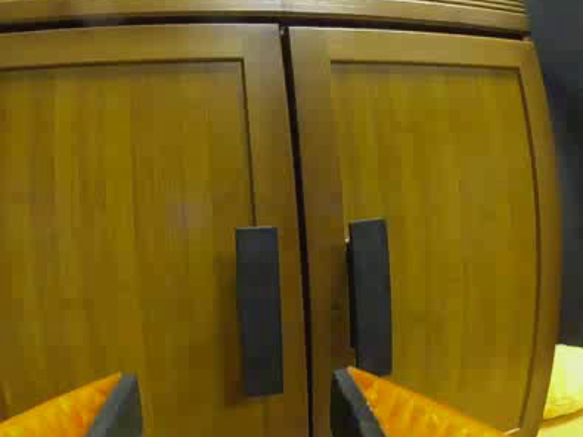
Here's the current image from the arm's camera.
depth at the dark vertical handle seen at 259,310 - 331mm
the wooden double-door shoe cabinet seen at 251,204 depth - 363mm
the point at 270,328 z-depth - 334mm
